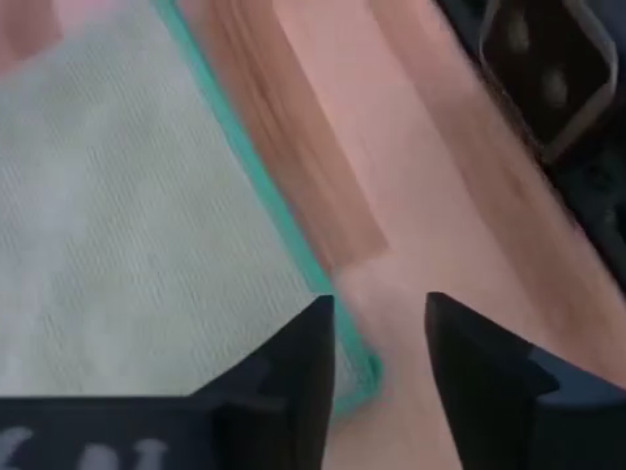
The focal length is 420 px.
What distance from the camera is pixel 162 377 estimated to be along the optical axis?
5.60 inches

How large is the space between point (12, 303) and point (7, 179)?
5.2 centimetres

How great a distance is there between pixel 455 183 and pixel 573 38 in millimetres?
52

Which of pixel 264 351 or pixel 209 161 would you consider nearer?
pixel 264 351

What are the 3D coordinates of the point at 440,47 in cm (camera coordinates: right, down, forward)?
(4.6, -6.8, 15.1)

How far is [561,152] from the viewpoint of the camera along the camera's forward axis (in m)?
0.119

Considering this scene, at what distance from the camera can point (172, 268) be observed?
0.152 m

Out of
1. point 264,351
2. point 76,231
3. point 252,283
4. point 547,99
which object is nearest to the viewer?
point 264,351

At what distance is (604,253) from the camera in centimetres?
12.1

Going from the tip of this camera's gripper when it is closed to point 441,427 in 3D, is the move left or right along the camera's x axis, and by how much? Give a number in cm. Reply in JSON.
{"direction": "right", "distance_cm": 2.1}

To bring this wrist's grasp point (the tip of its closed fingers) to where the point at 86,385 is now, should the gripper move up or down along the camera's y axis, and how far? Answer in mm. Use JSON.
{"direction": "down", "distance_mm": 31}

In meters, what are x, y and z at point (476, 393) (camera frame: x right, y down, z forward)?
(0.029, 0.028, 0.073)

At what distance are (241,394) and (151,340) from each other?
100mm

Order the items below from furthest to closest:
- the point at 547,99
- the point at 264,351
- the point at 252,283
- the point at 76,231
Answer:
the point at 76,231, the point at 252,283, the point at 547,99, the point at 264,351

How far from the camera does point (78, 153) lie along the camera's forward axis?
0.174 meters

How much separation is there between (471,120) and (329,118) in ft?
0.163

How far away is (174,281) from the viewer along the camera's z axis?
15.1cm

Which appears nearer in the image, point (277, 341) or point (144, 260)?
point (277, 341)

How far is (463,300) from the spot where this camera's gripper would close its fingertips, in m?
0.035

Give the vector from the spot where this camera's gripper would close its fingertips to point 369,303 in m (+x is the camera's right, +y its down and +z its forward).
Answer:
(0.001, 0.002, 0.025)

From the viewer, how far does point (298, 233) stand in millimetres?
145

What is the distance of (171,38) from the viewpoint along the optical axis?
18.0 cm

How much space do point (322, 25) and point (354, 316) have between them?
112mm

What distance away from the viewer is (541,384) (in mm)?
58

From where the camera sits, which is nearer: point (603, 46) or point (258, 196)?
point (603, 46)

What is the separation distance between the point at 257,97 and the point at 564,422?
0.479ft

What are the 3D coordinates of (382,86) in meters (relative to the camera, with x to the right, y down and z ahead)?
(0.025, -0.054, 0.152)
